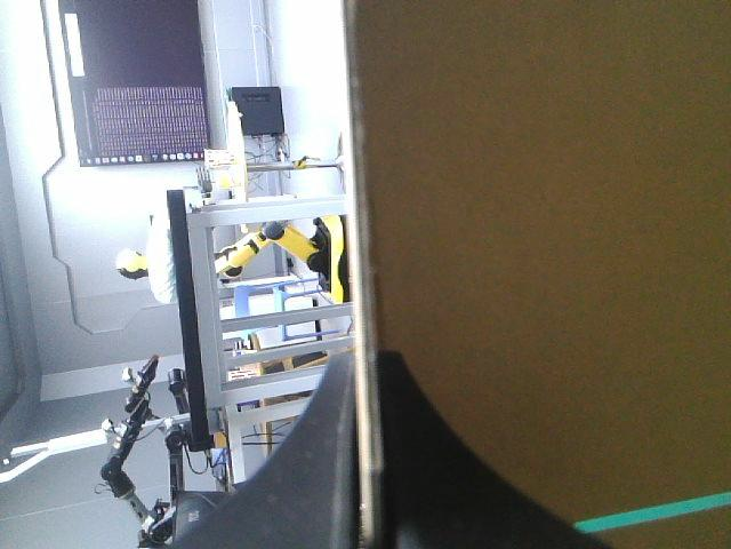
- Distance of the surface at <262, 94> from camera < 2 metres?
- No.
- Tell me the distance from the camera to the surface at <321, 411>.
- 0.1 metres.
- How far does the surface at <321, 411> sit from the surface at <262, 94>?
- 5.5 metres.
- Based on this photo, what's the distance between the surface at <125, 315> and the surface at <78, 235>?
- 0.8 metres.
- The surface at <194, 38> — depth?
- 5.2 metres.
- What's the spatial distance between the surface at <25, 496> and the surface at <82, 65>?
- 3.5 metres.
- Which object lies further away from the lens, the surface at <82, 65> or the surface at <25, 496>?
- The surface at <82, 65>.
- Can you tell how far the surface at <125, 315> is from the camera?
- 5.4 metres.
